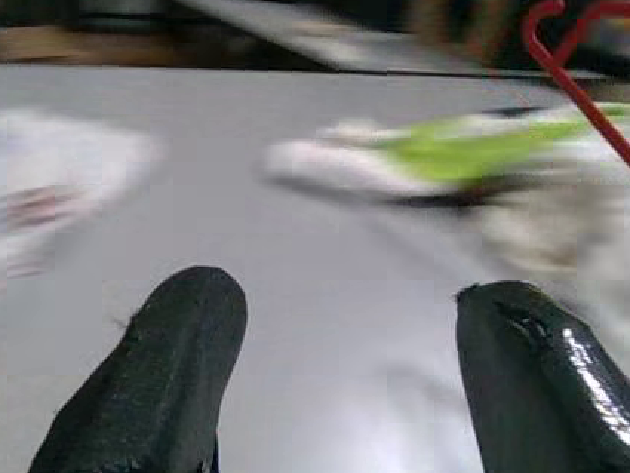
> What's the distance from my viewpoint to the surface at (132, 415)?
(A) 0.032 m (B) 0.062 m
B
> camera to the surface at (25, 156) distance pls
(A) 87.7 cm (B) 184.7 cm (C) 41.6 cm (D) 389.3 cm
C
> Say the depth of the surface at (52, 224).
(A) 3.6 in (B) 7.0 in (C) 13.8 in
C
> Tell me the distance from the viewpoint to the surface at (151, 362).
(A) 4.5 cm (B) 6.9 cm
B
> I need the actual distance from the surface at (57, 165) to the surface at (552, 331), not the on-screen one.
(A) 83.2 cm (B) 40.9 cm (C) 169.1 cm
B
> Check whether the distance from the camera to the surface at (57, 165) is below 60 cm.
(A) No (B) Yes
B
